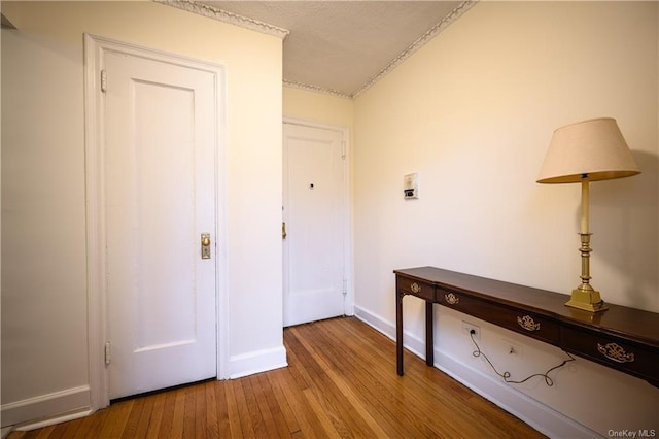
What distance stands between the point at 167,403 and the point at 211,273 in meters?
0.81

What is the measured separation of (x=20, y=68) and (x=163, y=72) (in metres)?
0.68

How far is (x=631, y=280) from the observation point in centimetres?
116

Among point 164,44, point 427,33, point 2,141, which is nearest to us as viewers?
point 2,141

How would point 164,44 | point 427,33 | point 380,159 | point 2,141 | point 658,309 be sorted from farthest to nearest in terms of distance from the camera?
point 380,159 → point 427,33 → point 164,44 → point 2,141 → point 658,309

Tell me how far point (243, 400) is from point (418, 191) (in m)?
1.98

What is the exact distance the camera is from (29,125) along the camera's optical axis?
148 centimetres

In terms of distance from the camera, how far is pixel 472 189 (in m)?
1.83

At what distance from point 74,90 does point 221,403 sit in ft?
6.81

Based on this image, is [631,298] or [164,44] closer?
[631,298]

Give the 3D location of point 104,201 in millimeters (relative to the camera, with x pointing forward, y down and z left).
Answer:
(1632, -111, 1380)

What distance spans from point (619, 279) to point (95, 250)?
9.00 ft

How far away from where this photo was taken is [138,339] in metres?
1.71

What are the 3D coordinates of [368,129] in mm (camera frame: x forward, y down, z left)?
(2928, -992, -425)

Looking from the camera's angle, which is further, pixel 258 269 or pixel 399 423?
pixel 258 269

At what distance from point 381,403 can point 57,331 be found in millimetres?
1961

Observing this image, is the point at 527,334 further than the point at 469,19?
No

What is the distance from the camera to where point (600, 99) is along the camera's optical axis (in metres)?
1.24

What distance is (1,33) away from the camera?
1.44 metres

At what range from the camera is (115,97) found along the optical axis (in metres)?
1.65

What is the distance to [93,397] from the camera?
5.21 ft

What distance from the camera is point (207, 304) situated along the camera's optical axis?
73.6 inches

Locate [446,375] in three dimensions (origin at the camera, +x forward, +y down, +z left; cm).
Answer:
(193, 113, -85)
